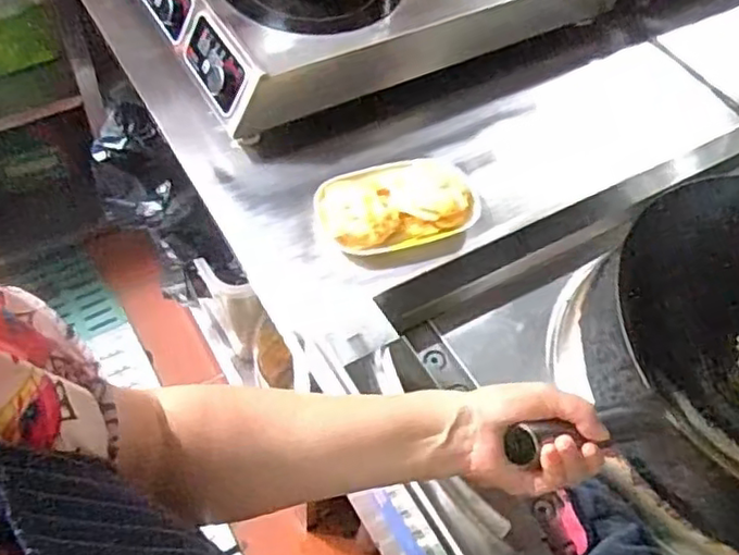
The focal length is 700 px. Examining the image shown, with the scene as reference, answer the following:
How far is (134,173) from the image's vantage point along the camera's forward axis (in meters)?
1.29

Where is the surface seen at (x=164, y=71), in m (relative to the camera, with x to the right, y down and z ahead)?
(-0.410, -0.412, 1.407)

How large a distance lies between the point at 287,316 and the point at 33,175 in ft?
3.75

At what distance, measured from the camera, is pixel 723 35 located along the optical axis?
1369 mm

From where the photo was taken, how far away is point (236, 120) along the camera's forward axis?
3.224ft

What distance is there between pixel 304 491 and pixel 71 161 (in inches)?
59.41

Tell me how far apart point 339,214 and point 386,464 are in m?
0.52

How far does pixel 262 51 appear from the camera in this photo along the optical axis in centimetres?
107.1

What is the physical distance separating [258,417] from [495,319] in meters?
0.42

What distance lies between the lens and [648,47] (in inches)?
50.22

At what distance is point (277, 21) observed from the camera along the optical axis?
103.6cm

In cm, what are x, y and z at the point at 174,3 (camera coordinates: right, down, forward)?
(-30.0, -42.1, 108.4)

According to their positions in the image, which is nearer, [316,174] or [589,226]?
[589,226]

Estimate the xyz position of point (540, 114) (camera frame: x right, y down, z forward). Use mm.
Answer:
(277, -263, 1138)

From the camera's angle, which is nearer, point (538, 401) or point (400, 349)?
point (538, 401)

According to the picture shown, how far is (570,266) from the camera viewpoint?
85.2 centimetres

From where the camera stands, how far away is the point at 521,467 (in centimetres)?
47.1

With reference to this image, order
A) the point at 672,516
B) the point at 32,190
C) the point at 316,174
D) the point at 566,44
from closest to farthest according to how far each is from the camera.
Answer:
the point at 672,516, the point at 316,174, the point at 566,44, the point at 32,190

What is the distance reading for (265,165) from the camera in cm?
102.3

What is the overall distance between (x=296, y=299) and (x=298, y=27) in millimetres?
412

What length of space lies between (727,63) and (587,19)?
1.140 ft

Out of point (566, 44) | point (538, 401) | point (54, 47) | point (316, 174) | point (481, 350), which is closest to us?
point (538, 401)

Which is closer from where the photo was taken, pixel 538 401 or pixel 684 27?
pixel 538 401
